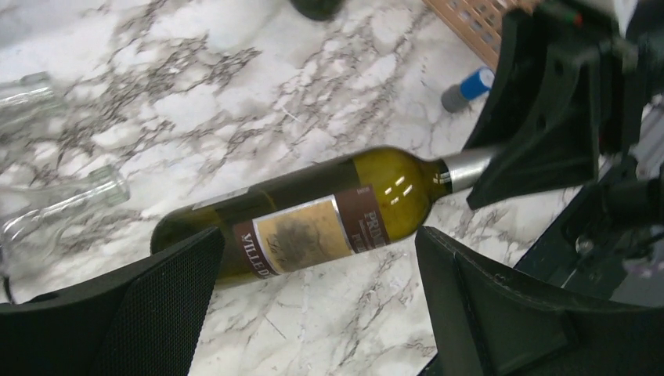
<question>What is the Euclidean distance from the gripper fingertips to the labelled bottle at (x=321, y=215)?</question>
<answer>0.072 meters</answer>
